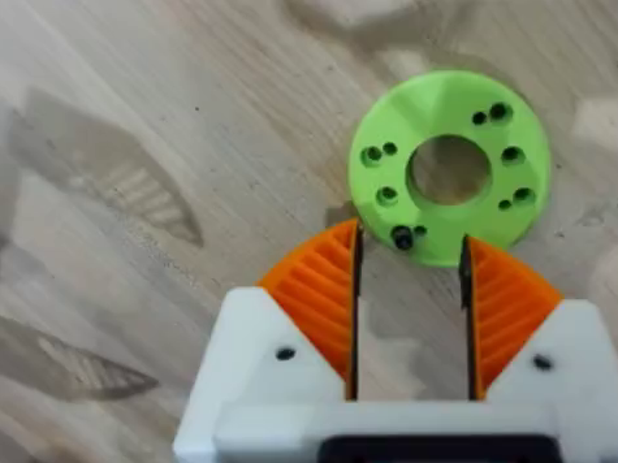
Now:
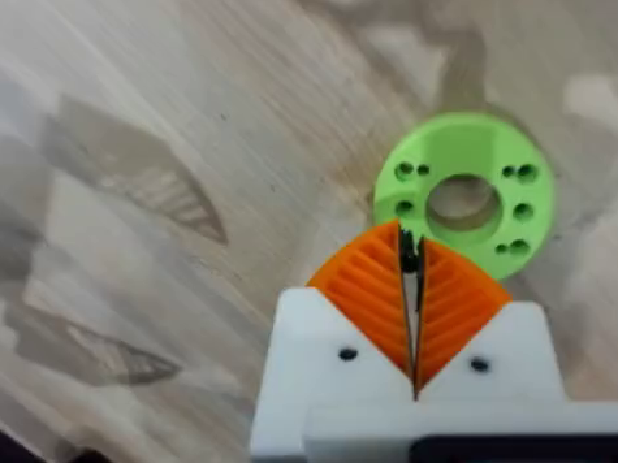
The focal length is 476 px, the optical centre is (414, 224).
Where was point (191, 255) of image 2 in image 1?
[166, 259]
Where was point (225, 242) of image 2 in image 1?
[201, 244]
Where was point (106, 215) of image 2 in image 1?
[76, 216]
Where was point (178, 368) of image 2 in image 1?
[153, 382]
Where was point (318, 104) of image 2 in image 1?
[296, 93]
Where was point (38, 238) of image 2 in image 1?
[5, 243]
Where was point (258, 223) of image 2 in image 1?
[236, 223]
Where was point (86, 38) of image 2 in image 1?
[52, 26]
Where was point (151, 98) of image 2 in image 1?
[121, 89]
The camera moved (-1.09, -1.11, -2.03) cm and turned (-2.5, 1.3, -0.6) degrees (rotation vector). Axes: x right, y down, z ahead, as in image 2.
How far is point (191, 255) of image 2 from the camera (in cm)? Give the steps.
Match in image 1: (166, 259)
Lens distortion: small
Without the rotation = (166, 259) rotated by (2.5, -1.3, 0.6) degrees = (152, 236)
Shift in x = 152 - 191 = -39 px
Pixels from centre = 152 - 414 = -262 px
Depth = (focal length · move right - pixels from centre · move ahead) / shift = (476 · (-1.09) - (-262) · (-2.03)) / (-39) = (-518.84 - 531.86) / (-39) = -1050.7 / (-39) = 26.9 cm
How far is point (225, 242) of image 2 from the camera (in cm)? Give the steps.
Match in image 1: (201, 244)
Lens distortion: small
Without the rotation = (201, 244) rotated by (2.5, -1.3, 0.6) degrees = (188, 221)
Shift in x = 188 - 225 = -37 px
Pixels from centre = 188 - 414 = -226 px
Depth = (focal length · move right - pixels from centre · move ahead) / shift = (476 · (-1.09) - (-226) · (-2.03)) / (-37) = (-518.84 - 458.78) / (-37) = -977.62 / (-37) = 26.4 cm
